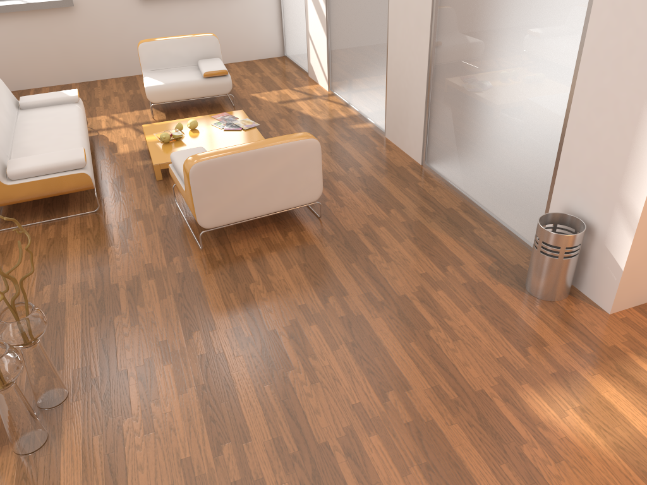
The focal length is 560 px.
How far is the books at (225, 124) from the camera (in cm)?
540.2
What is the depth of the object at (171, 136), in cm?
509.0
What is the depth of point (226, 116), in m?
5.540
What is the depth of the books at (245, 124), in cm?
535.1
